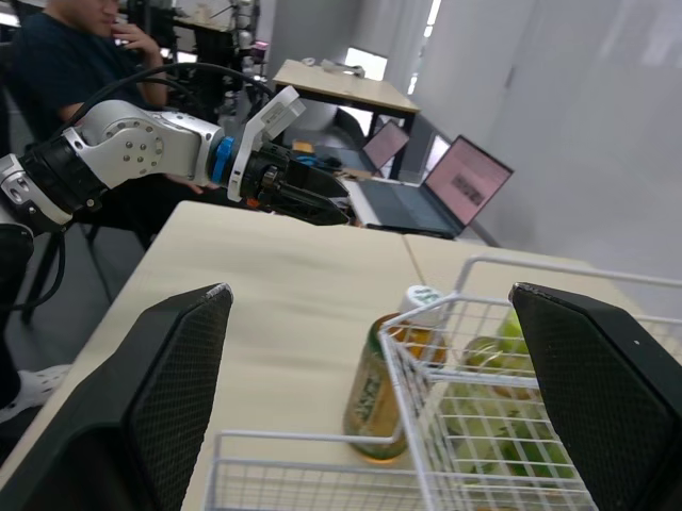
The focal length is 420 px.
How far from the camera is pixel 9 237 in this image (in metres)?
0.320

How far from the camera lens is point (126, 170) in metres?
0.354

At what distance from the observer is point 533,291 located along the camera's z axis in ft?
0.312

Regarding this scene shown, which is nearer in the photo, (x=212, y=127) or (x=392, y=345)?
(x=392, y=345)

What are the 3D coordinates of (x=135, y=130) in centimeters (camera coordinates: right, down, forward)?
(-17.2, -10.5, 34.2)

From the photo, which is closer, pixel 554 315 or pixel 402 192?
pixel 554 315

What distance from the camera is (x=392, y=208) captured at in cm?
110.7

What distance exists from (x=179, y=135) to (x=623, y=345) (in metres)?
0.370

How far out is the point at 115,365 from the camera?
0.063 metres

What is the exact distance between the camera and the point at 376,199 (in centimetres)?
113.9

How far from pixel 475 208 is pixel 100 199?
0.884 meters

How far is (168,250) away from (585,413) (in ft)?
1.802

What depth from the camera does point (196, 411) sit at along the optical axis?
0.077 m

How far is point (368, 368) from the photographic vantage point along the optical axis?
0.318 m

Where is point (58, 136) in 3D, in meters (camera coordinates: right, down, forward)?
(-0.236, -0.099, 0.339)

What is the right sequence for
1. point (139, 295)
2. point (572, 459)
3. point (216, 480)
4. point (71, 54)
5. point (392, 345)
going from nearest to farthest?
point (572, 459) < point (392, 345) < point (216, 480) < point (139, 295) < point (71, 54)
